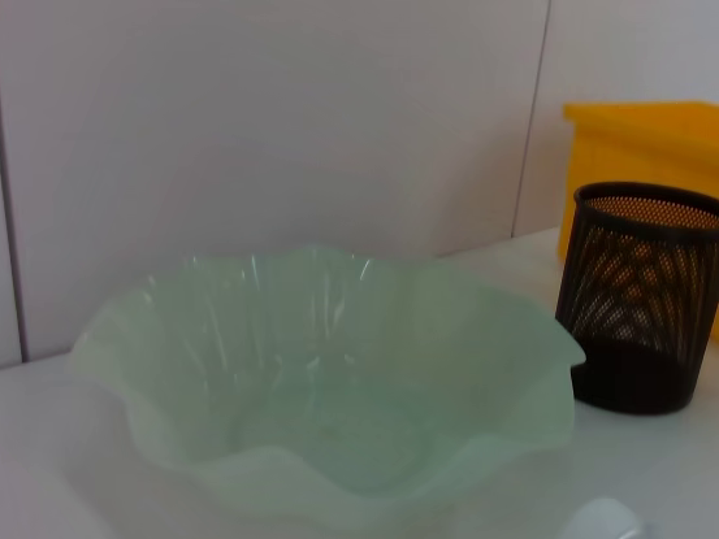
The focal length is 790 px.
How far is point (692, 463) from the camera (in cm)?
37.6
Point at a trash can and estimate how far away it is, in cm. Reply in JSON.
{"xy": [698, 164], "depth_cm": 48.0}
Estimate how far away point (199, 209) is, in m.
0.443
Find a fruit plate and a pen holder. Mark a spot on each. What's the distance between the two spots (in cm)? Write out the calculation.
Fruit plate: pixel (333, 388), depth ≈ 41.0 cm
Pen holder: pixel (645, 304), depth ≈ 38.8 cm
Gap across the image ≈ 15.9 cm
Depth gap = 41.0 − 38.8 = 2.2 cm
Straight-line distance = √(gap across the image² + depth gap²) = √(15.9² + 2.2²) = 16.1 cm
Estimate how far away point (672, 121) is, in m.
0.617
